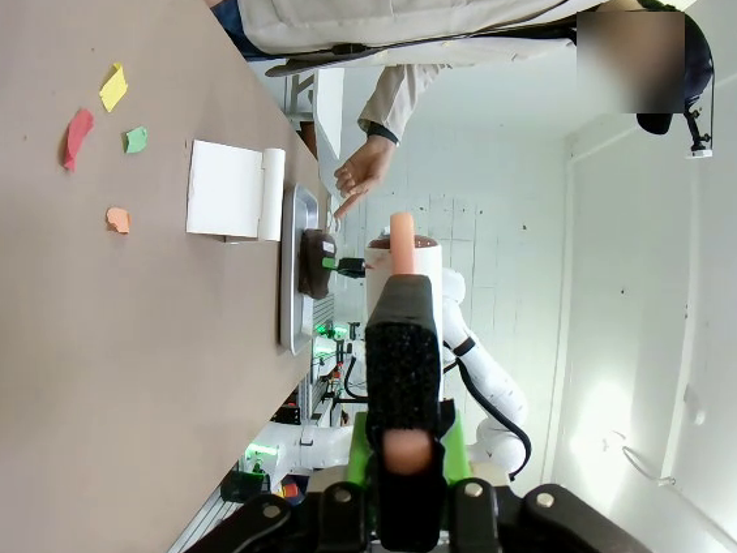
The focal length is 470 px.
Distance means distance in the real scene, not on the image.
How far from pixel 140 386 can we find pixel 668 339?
102.44 inches

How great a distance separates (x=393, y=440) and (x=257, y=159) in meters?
0.477

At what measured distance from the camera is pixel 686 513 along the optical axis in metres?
1.770

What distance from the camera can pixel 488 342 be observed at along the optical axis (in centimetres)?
382.3

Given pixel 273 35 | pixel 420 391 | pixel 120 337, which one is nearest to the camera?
pixel 420 391

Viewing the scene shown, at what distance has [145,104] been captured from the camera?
0.371 m

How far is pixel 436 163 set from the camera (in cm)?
389.3

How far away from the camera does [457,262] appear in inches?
152.49

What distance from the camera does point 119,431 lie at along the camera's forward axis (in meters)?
0.346

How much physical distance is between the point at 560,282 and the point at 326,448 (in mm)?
3093

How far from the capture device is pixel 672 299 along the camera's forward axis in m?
2.209

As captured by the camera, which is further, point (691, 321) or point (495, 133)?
point (495, 133)

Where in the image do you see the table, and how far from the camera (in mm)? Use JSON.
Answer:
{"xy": [68, 358], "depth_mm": 284}

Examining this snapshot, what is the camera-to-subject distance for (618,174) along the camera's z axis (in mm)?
2849

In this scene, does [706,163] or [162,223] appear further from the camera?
[706,163]

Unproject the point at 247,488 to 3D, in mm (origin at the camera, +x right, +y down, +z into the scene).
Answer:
(-280, 487, 993)

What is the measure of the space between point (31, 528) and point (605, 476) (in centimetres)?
323.0

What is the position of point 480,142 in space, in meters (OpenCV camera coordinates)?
(0.948, -1.134, 3.837)
